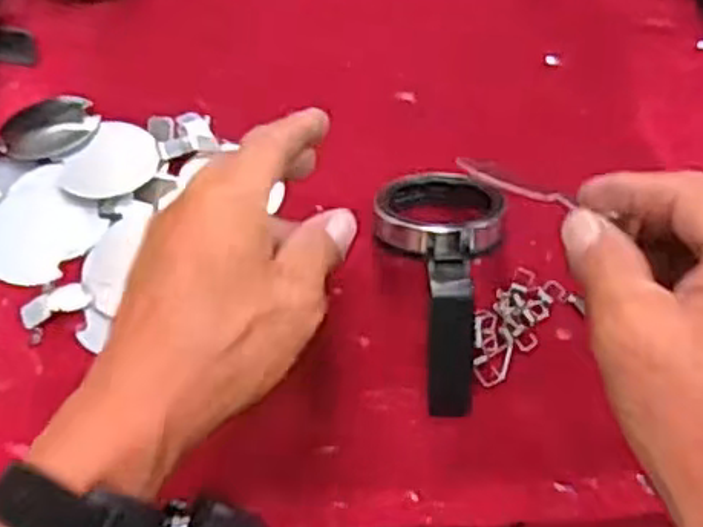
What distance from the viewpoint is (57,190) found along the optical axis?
49.1 cm

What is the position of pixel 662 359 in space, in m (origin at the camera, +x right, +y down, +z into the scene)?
(0.100, 0.031, 0.281)

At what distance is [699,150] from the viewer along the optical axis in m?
0.513

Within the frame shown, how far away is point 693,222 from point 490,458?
0.553 ft

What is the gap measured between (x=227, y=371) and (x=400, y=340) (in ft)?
0.446

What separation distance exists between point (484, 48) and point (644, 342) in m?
0.315

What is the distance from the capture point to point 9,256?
476mm

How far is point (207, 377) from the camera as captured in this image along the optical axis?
0.329 meters

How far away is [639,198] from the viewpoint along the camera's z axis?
0.325 metres

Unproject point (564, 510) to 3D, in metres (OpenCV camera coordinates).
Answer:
(0.100, 0.116, 0.413)

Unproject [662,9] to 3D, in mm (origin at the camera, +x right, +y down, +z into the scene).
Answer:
(201, -164, 568)

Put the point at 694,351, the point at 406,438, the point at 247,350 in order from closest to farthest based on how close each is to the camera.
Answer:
the point at 694,351 < the point at 247,350 < the point at 406,438

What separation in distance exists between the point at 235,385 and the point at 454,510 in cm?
13.9

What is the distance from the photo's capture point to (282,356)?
1.148 feet

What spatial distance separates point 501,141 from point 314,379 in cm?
18.3

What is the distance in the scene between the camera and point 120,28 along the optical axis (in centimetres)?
56.1

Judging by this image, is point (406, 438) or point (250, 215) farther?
point (406, 438)

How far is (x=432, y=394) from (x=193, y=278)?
0.142 meters

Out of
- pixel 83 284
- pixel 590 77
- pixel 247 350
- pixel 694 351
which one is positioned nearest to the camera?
pixel 694 351

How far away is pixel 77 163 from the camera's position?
19.61 inches

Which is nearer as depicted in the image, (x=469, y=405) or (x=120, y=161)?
(x=469, y=405)

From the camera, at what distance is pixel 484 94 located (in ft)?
1.773

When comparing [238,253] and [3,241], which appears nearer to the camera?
[238,253]
